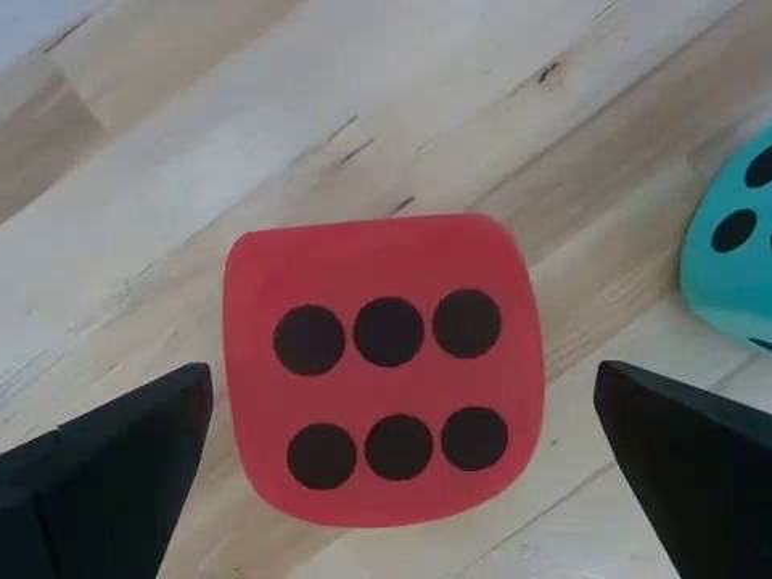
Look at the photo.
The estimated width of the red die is 8 cm.
